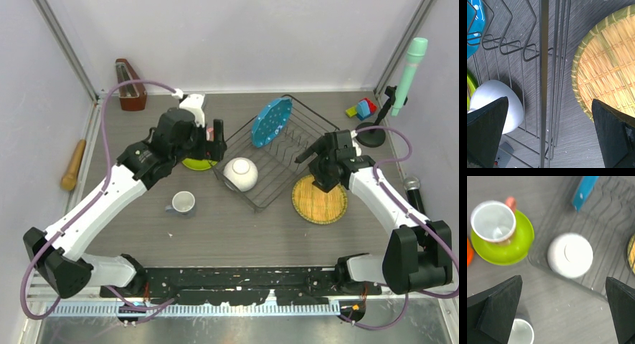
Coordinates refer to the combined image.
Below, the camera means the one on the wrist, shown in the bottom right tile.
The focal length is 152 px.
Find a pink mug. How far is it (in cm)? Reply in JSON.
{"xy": [494, 221], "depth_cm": 33.0}
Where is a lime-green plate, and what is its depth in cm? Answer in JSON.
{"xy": [518, 244], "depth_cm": 39.9}
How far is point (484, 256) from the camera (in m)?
0.369
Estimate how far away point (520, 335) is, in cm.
34.3
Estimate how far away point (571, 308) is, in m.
0.411
